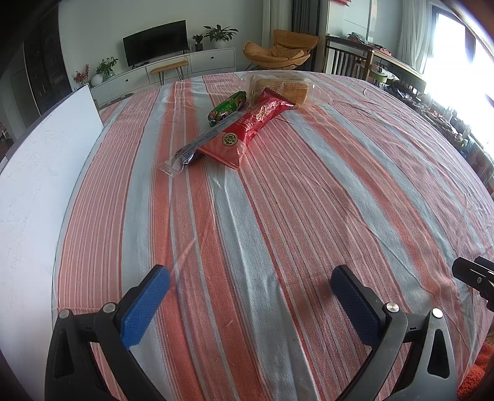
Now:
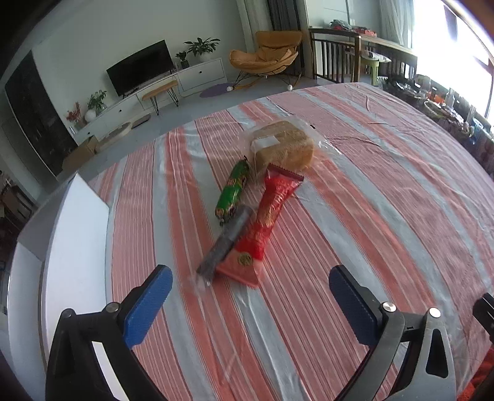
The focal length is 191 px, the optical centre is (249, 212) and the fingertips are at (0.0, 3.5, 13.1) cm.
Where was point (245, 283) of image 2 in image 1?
[224, 164]
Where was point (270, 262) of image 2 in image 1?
[254, 156]
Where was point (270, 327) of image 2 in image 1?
[246, 211]
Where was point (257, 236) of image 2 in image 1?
[246, 123]
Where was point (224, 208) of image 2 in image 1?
[218, 111]
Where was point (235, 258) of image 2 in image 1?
[219, 138]
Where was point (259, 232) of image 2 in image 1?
[249, 121]
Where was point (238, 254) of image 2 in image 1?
[224, 134]
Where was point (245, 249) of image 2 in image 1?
[232, 131]
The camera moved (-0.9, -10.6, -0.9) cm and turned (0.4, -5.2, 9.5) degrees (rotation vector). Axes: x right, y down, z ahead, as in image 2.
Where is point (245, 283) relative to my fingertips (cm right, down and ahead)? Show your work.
Match in image 1: (224, 164)
Lens distortion: small
Corrected for the turn = (224, 164) rotated by (-0.4, 5.2, -9.5) degrees = (234, 169)
Disparity in y = 169 - 283 = -114 px
Pixels from centre = 169 - 212 = -43 px
Depth = (focal length * move down - pixels from centre * move ahead) / disparity = (191 * (-10.6) - (-43) * (-0.9)) / (-114) = (-2024.6 - 38.7) / (-114) = -2063.3 / (-114) = 18.1 cm
Right of the camera ≈ -0.4 cm
Down from the camera ≈ 7.1 cm
Offset = (right, down, depth) - fingertips = (-0.4, 7.1, 18.1) - (0.0, 3.5, 13.1) = (-0.4, 3.6, 5.0) cm
Between the fingers? no
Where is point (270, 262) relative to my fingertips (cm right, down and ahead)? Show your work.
Match in image 1: (254, 156)
Lens distortion: small
Corrected for the turn = (254, 156) rotated by (-0.4, 5.2, -9.5) degrees = (262, 156)
Disparity in y = 156 - 262 = -106 px
Pixels from centre = 156 - 212 = -56 px
Depth = (focal length * move down - pixels from centre * move ahead) / disparity = (191 * (-10.6) - (-56) * (-0.9)) / (-106) = (-2024.6 - 50.4) / (-106) = -2075 / (-106) = 19.6 cm
Right of the camera ≈ 2.3 cm
Down from the camera ≈ 5.3 cm
Offset = (right, down, depth) - fingertips = (2.3, 5.3, 19.6) - (0.0, 3.5, 13.1) = (2.3, 1.8, 6.5) cm
Between the fingers? no
